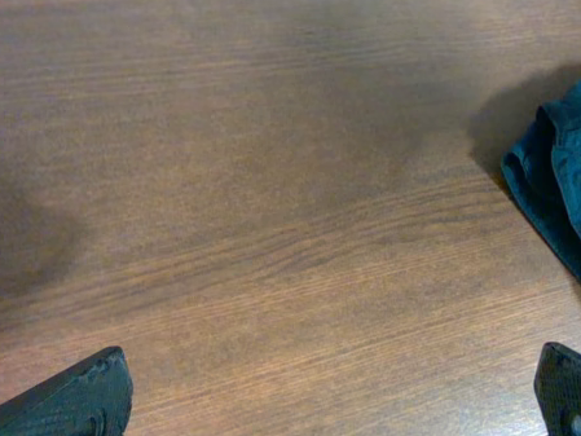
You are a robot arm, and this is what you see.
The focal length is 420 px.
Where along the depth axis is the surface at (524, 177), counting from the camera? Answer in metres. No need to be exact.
0.33 metres
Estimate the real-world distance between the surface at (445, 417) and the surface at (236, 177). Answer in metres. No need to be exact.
0.22 metres
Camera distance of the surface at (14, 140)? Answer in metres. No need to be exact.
0.32 metres
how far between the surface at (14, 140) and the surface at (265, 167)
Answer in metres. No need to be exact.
0.18 metres
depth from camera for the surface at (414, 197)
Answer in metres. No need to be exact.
0.33 metres
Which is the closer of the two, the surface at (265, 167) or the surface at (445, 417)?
the surface at (445, 417)
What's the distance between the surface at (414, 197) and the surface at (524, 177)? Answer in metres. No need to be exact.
0.10 metres
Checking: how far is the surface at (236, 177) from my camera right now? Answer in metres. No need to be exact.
0.32 metres
